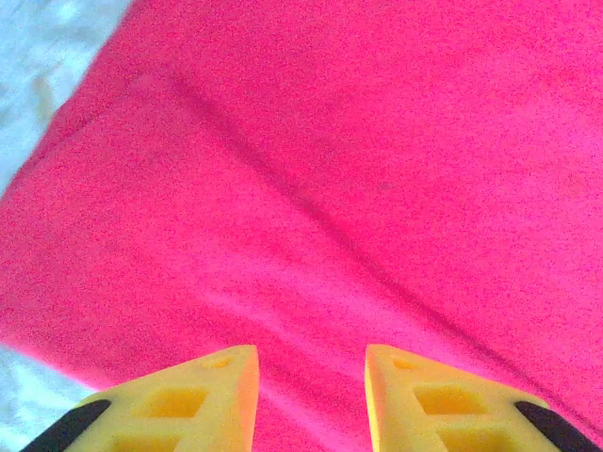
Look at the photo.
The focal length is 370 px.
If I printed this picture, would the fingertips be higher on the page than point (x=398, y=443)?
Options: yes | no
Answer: yes
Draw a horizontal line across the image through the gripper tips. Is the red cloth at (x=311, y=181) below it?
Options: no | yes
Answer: no
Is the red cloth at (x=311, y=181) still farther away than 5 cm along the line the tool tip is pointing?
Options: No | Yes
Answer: Yes
